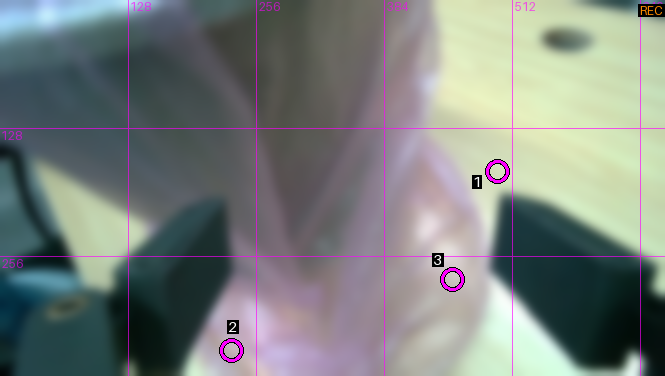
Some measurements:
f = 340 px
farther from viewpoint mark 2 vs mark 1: mark 1
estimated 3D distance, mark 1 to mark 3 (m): 0.104
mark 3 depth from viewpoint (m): 0.227
